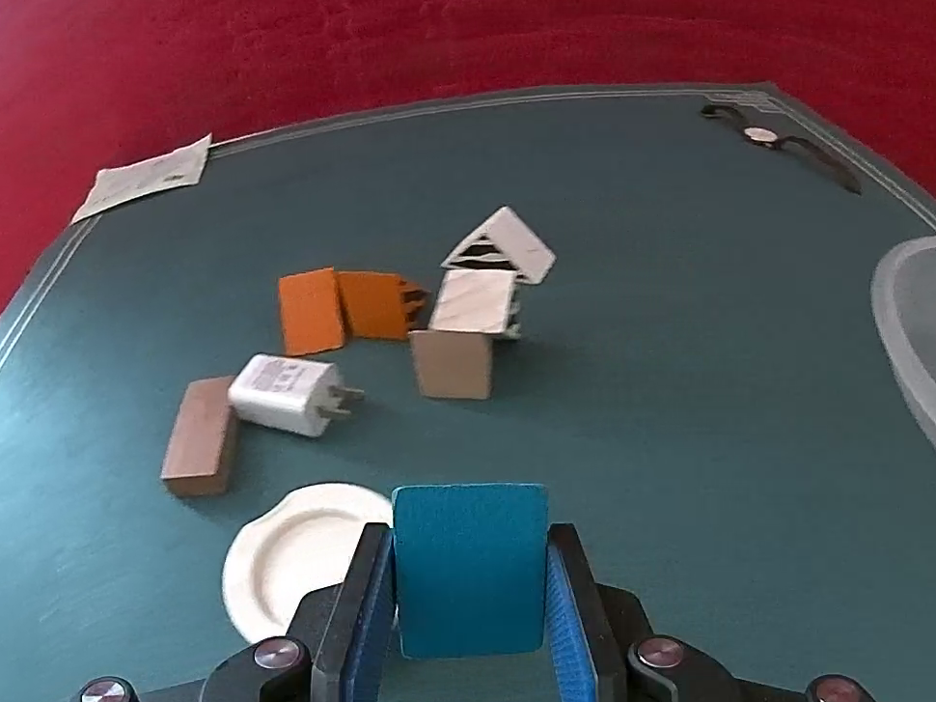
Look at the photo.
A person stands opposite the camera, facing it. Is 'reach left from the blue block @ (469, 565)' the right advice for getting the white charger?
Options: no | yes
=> no
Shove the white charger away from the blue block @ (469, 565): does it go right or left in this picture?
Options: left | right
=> left
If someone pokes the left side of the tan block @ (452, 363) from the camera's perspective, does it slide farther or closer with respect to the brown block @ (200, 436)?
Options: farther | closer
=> farther
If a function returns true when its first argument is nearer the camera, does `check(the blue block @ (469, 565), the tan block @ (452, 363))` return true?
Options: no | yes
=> yes
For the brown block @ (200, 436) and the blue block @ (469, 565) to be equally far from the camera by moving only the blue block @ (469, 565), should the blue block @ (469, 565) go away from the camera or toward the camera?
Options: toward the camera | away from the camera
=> away from the camera
